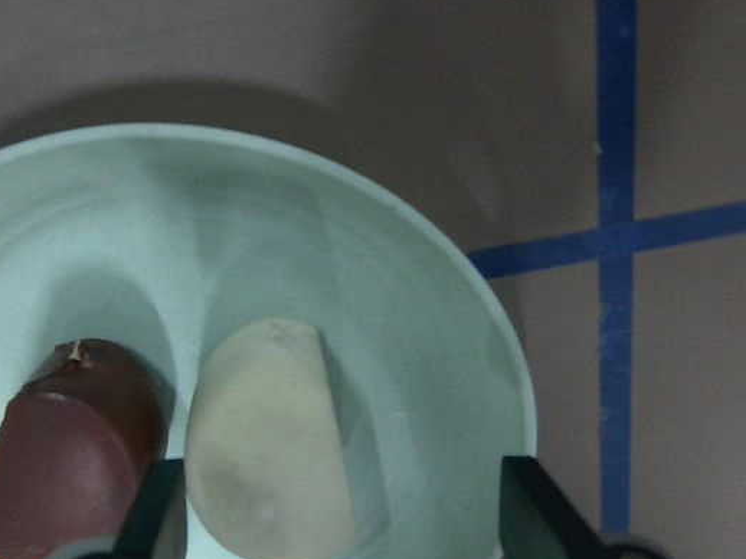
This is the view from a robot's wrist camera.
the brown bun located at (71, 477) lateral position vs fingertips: Left 7 centimetres
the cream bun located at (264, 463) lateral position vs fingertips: Left 2 centimetres
